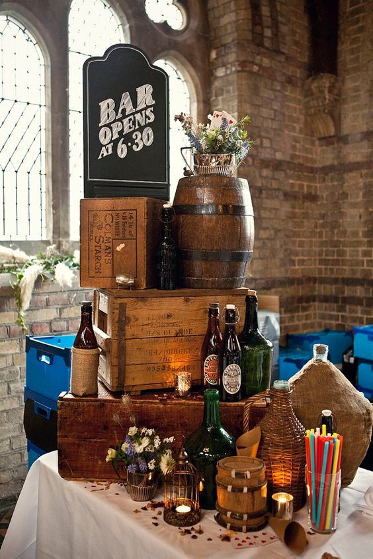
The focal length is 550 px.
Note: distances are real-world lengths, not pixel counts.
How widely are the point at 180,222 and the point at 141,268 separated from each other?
8.7 inches

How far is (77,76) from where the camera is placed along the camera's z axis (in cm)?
434

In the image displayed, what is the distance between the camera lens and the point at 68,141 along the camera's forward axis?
426 centimetres

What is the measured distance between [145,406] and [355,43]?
4.97 metres

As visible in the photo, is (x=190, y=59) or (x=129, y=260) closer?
(x=129, y=260)

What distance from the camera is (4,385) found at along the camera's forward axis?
3.59 meters

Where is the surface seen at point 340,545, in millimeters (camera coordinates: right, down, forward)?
(362, 627, 1303)

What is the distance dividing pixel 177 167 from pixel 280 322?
1822 mm

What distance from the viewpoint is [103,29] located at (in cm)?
451

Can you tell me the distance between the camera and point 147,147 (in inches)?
81.9

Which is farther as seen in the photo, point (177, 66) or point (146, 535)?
point (177, 66)

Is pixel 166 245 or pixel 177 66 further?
pixel 177 66

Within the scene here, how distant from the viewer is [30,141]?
4.12 metres

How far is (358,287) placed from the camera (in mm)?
5512

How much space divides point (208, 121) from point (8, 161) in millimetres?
1965

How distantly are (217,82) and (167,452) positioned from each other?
169 inches

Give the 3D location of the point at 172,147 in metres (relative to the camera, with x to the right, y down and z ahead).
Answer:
(-0.13, -1.19, 5.00)

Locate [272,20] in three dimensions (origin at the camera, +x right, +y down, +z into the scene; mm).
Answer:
(800, -2419, 5164)

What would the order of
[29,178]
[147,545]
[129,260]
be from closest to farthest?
[147,545] → [129,260] → [29,178]

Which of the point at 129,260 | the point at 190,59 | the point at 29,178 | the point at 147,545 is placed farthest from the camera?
the point at 190,59

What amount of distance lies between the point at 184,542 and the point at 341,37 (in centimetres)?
548

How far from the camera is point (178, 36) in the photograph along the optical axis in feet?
16.3

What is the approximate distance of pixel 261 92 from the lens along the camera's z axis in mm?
5109
